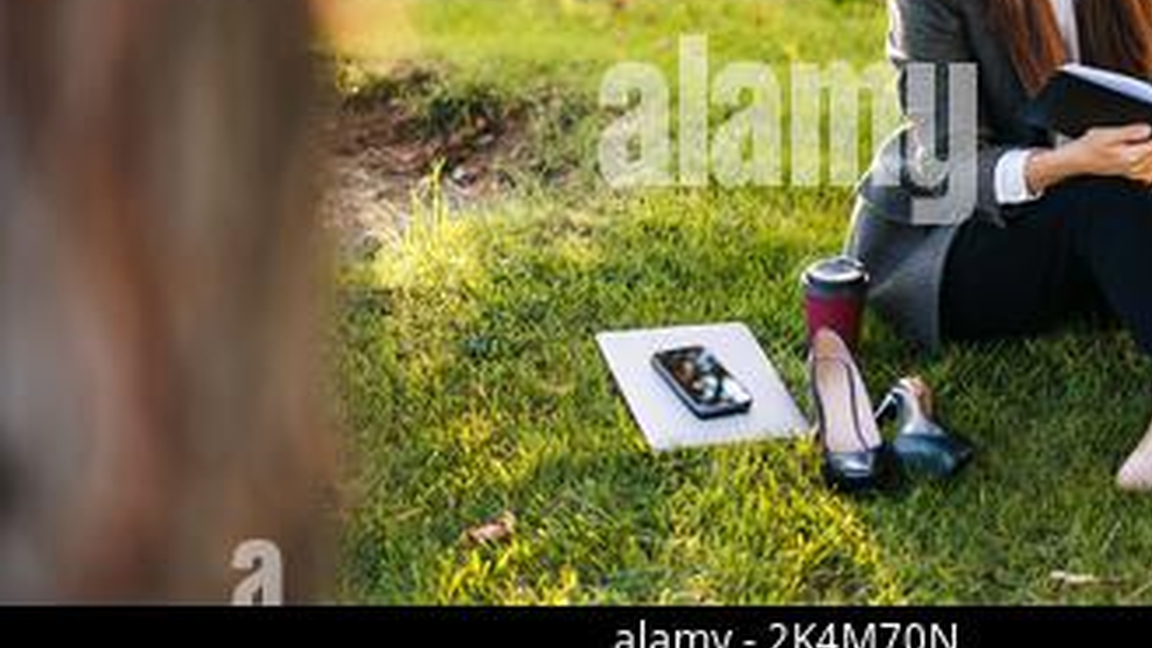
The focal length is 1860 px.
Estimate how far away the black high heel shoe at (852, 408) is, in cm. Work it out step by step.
Opposite edges: (829, 328), (861, 490)
Real size across the view ~ 31.2 cm
Apparent size = sqrt((861 - 829)**2 + (490 - 328)**2) = 165 px
Depth = focal length * real size / apparent size = 1860 * 31.2 / 165 = 351.7 cm
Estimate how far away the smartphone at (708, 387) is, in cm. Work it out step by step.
Opposite edges: (670, 348), (731, 415)
Real size across the view ~ 18.4 cm
Apparent size = sqrt((731 - 670)**2 + (415 - 348)**2) = 91 px
Depth = focal length * real size / apparent size = 1860 * 18.4 / 91 = 376.1 cm
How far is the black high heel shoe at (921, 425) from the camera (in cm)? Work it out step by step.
Opposite edges: (889, 389), (951, 475)
Real size across the view ~ 19.7 cm
Apparent size = sqrt((951 - 889)**2 + (475 - 389)**2) = 106 px
Depth = focal length * real size / apparent size = 1860 * 19.7 / 106 = 345.7 cm
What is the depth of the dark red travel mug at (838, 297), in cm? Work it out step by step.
Opposite edges: (851, 258), (852, 350)
Real size across the view ~ 18.5 cm
Apparent size = sqrt((852 - 851)**2 + (350 - 258)**2) = 92 px
Depth = focal length * real size / apparent size = 1860 * 18.5 / 92 = 374.0 cm
